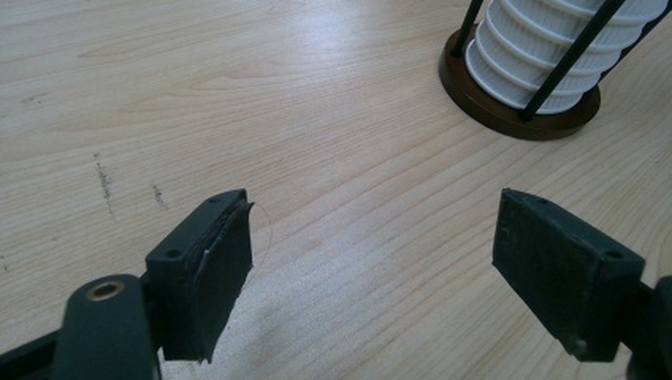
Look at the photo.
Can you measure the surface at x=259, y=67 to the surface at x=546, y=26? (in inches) 6 inches
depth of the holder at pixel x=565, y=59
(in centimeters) 17 centimeters
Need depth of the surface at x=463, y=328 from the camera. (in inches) 6 inches
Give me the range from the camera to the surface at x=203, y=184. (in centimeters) 17 centimeters
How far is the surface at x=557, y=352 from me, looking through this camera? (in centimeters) 15 centimeters
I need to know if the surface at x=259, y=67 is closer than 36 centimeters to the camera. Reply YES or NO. YES
